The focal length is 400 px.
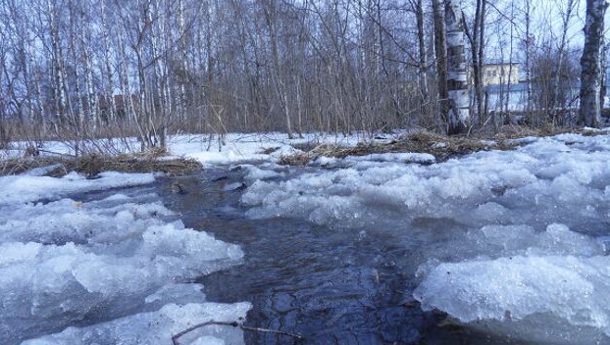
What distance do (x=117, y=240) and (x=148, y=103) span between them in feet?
14.9

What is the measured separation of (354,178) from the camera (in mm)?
3222

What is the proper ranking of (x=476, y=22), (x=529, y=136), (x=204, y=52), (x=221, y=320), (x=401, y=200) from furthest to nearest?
1. (x=204, y=52)
2. (x=476, y=22)
3. (x=529, y=136)
4. (x=401, y=200)
5. (x=221, y=320)

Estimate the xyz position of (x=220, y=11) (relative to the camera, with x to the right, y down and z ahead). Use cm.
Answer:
(-275, -522, 1286)

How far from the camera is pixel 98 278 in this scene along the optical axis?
1.44m

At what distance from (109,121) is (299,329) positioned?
916 cm

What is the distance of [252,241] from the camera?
1.99m

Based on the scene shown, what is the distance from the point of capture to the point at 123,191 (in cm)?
379

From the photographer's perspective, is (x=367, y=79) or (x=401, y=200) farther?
(x=367, y=79)

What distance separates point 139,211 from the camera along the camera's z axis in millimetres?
2663

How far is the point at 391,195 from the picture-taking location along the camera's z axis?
2.47 metres

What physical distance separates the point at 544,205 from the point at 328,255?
1281 mm

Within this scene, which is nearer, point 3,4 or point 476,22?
point 476,22

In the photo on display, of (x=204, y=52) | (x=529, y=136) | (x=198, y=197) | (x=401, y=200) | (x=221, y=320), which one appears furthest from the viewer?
(x=204, y=52)

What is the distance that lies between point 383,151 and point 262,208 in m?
2.95

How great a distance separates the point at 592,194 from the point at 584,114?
6.46 m

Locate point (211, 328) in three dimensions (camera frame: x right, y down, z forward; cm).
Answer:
(-26, 43, 110)

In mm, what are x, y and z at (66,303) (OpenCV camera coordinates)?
(-803, 440, 1334)

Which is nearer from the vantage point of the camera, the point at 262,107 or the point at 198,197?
the point at 198,197

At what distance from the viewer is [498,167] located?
318 centimetres

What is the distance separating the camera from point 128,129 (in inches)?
347

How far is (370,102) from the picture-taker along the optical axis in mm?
7177

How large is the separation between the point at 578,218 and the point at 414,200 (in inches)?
31.5
